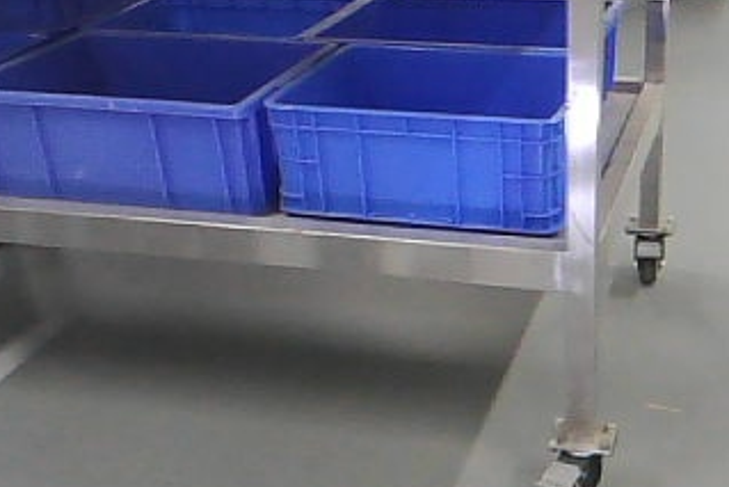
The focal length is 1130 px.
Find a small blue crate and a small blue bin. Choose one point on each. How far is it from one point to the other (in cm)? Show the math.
Small blue crate: at (446, 138), depth ≈ 151.8 cm
Small blue bin: at (181, 12), depth ≈ 217.2 cm
Difference across the image ≈ 62.3 cm
Depth difference = 217.2 - 151.8 = 65.4 cm
Total distance = sqrt(difference across the image^2 + depth difference^2) = sqrt(62.3^2 + 65.4^2) = 90.3 cm
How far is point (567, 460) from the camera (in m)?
1.596
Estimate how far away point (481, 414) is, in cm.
186.1
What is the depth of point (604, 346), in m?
2.041
